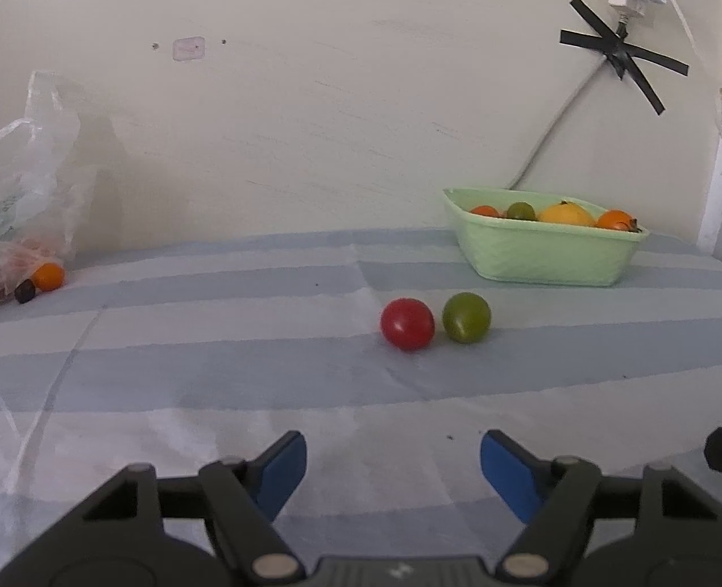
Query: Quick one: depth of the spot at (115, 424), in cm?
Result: 17.8 centimetres.
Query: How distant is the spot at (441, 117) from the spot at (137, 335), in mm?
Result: 370 millimetres.
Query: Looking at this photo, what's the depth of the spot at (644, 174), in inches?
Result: 19.0 inches.
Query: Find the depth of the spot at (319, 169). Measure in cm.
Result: 44.7 centimetres.
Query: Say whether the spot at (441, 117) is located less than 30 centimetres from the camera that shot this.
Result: Nope.
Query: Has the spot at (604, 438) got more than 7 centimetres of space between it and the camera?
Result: Yep.
